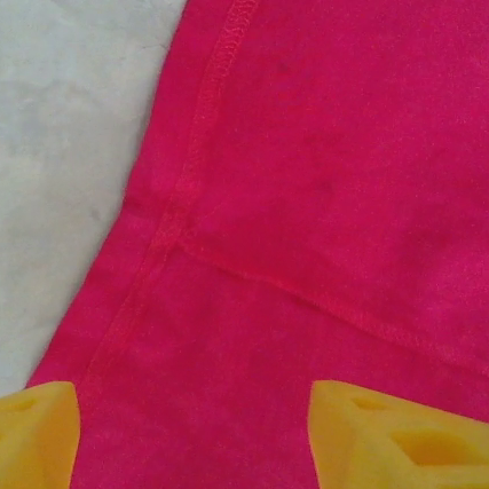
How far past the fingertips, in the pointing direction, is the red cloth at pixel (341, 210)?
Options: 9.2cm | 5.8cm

9.2cm

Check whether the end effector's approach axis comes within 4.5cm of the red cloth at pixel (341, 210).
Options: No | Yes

No

